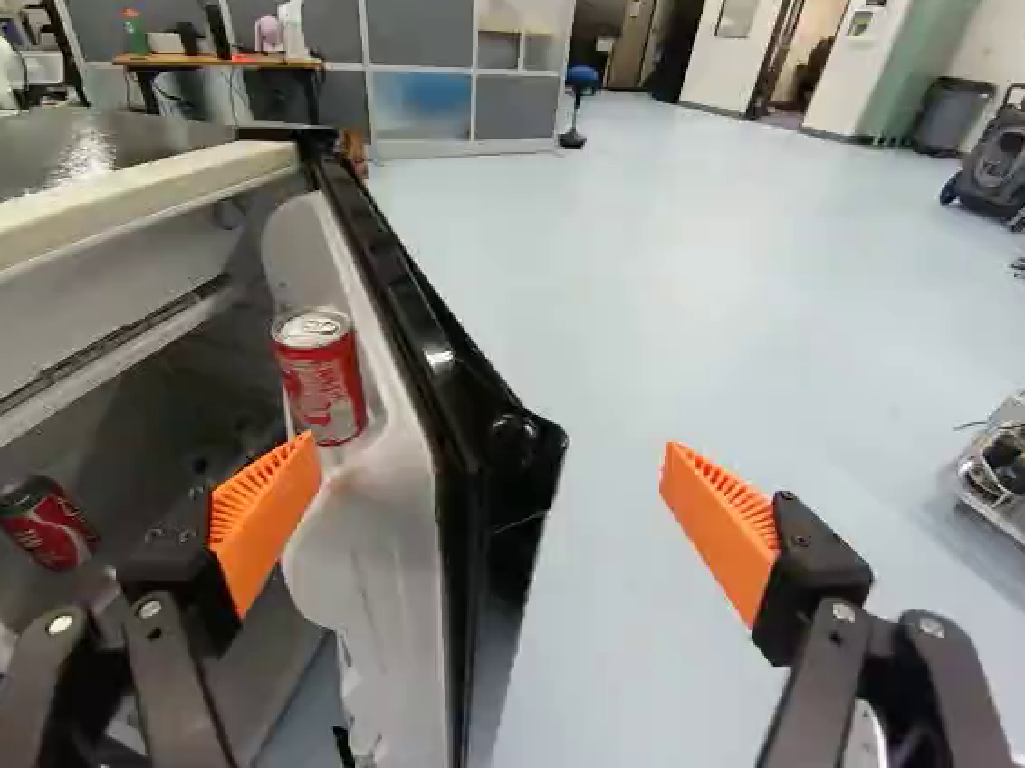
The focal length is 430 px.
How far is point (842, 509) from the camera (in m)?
1.107
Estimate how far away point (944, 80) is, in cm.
505.2
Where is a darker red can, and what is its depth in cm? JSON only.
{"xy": [47, 524], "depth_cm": 44.0}
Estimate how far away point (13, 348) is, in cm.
32.2
